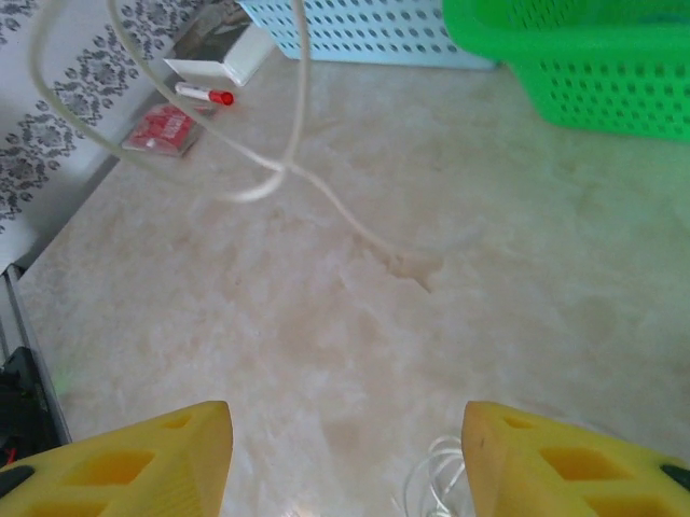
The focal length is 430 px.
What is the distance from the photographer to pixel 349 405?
252 millimetres

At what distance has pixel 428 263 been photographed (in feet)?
0.89

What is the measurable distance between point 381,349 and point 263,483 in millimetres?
108

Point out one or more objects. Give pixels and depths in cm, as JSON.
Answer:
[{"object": "small white coil", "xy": [437, 485], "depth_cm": 20.8}]

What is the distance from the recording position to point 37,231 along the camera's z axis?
62.6 cm

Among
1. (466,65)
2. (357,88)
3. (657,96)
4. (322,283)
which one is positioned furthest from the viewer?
(357,88)

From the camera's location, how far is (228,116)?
501 mm

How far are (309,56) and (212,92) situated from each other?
14.4 cm

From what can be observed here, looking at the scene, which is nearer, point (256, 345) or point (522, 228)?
point (522, 228)

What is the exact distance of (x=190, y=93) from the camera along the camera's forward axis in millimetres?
561

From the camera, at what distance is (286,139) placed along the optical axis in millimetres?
417

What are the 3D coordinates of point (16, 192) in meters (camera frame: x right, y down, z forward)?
(-0.465, -0.100, 0.593)

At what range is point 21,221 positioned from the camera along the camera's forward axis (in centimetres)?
60.9

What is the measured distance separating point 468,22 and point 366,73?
20.4cm

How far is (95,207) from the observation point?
0.57 metres

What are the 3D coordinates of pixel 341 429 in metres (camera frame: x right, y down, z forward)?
(-0.002, 0.097, 0.247)

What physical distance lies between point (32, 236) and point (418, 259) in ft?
2.04
